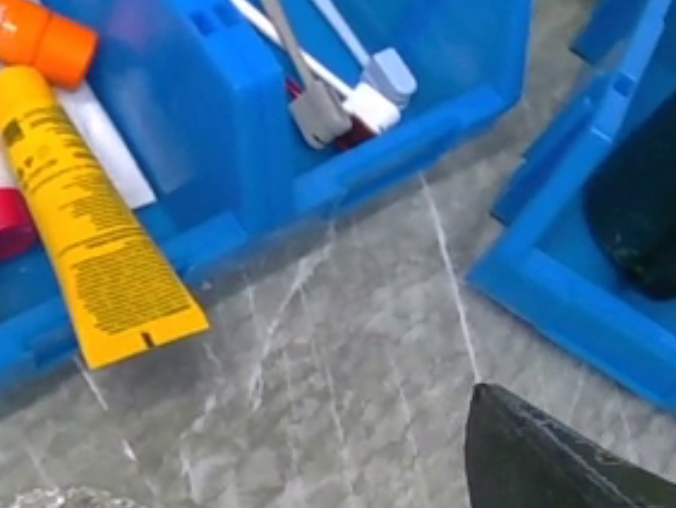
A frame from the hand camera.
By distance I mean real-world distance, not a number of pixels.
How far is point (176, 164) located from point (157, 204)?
About 1.3 inches.
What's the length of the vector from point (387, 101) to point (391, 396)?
About 5.9 inches.
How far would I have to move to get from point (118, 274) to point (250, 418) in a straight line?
About 4.1 inches.
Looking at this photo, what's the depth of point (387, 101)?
About 19.1 inches.
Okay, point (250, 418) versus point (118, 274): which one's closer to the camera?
Point (118, 274).
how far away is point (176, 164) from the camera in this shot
About 16.1 inches.
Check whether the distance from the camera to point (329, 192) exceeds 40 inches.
No.
